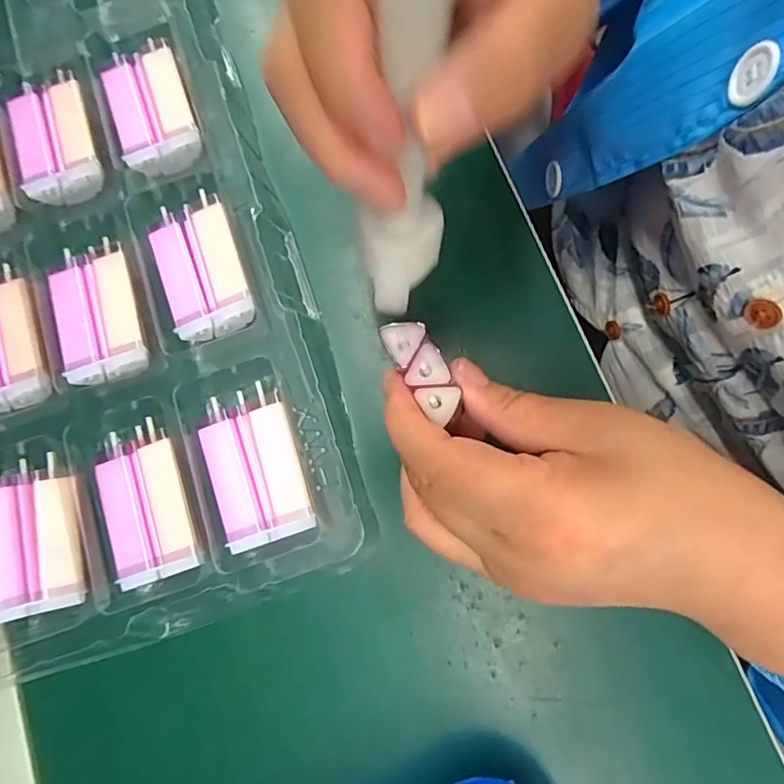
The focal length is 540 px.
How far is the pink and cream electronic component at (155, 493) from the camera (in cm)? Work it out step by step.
Endpoints: (112, 431), (151, 584)
Real size ≈ 7.0 cm
Size in pixels = √((151 − 112)² + (584 − 431)²) = 158 px
Distance from the camera = focal length × real size ÷ size in pixels = 540 × 7.0 ÷ 158 = 23.9 cm
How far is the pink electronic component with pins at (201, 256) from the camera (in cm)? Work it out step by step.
Endpoints: (200, 188), (244, 328)
Real size ≈ 7.0 cm
Size in pixels = √((244 − 200)² + (328 − 188)²) = 147 px
Distance from the camera = focal length × real size ÷ size in pixels = 540 × 7.0 ÷ 147 = 25.7 cm
